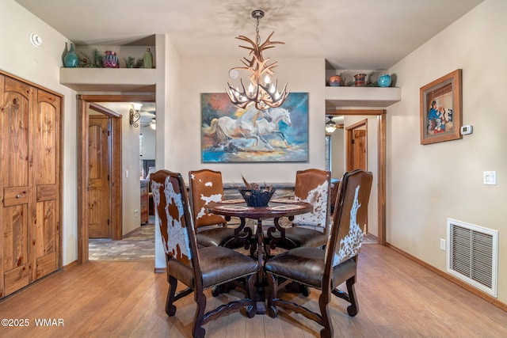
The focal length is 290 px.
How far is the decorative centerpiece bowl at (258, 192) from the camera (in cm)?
231.6
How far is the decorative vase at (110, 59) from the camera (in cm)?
323.4
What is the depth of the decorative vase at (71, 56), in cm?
318.8
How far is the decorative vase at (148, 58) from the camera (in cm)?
323.2
